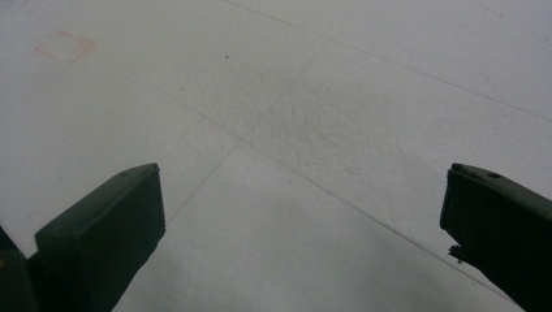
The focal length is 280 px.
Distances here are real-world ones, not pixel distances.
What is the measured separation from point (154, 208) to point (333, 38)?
16.2cm

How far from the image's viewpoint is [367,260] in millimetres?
121

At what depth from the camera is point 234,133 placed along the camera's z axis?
0.160m

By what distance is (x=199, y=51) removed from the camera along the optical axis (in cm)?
19.7

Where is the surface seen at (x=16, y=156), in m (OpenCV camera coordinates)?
(-0.154, 0.001, 0.167)

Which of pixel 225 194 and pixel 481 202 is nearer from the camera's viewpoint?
pixel 481 202

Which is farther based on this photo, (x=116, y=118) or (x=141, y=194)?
(x=116, y=118)

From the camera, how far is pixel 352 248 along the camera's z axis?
0.124m

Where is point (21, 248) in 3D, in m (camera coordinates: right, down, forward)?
(-0.124, 0.046, 0.137)

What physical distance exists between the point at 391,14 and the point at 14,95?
0.266 meters

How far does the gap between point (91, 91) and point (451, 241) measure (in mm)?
224

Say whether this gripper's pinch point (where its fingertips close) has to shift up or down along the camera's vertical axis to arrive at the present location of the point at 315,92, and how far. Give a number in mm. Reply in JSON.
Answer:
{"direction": "up", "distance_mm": 44}

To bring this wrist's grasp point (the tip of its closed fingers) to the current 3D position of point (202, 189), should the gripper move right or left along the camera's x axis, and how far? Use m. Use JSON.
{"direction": "left", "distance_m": 0.046}

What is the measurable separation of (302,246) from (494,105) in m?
0.129

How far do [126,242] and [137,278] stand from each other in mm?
73

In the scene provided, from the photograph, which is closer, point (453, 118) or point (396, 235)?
point (396, 235)

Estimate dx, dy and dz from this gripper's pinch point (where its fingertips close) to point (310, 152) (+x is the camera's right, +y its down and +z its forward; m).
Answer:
(0.010, -0.008, 0.037)

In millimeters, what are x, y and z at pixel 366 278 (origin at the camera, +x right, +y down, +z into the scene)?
(38, 52, 118)

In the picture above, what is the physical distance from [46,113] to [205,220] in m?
0.136

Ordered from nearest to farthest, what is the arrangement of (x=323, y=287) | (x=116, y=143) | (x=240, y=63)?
(x=323, y=287) < (x=116, y=143) < (x=240, y=63)

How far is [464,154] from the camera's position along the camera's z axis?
0.463 feet

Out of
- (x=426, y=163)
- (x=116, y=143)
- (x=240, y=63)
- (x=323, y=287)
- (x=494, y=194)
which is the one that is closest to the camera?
(x=494, y=194)

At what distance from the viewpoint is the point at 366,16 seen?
198 millimetres

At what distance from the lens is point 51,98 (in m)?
0.188

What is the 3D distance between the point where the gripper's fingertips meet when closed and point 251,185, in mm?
39

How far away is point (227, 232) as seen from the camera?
0.437 feet

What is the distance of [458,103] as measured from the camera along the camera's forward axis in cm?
15.6
